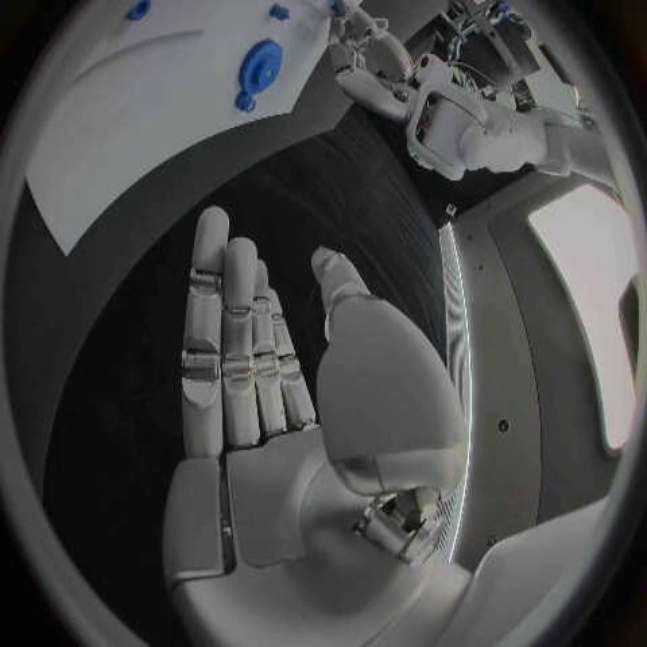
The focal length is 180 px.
Question: For pixel <294, 198> and pixel <183, 189>, how much farther from the camera is the first, in mm? No need to be exact.
Answer: 525 millimetres

Question: For pixel <432, 220> and pixel <322, 227>, how much farther from the camera is the first, in mm? No need to be exact.
Answer: 1430 millimetres

Question: For pixel <317, 150> and pixel <287, 271>, how much farther from the camera is the first, in mm? No need to be exact.
Answer: 288 millimetres

Question: Depth to pixel <376, 200>, please. Report lengths in mm. No need to be exact.
Answer: 1198 millimetres

Question: what is distance between pixel <287, 271> and pixel <376, 200>
Report lengths in mm. No need to be exact.
Answer: 962 millimetres

Question: Compute the norm of the vector from pixel <183, 189> to pixel <317, 150>. Report lengths in mm. No need to be exact.
Answer: 996 millimetres

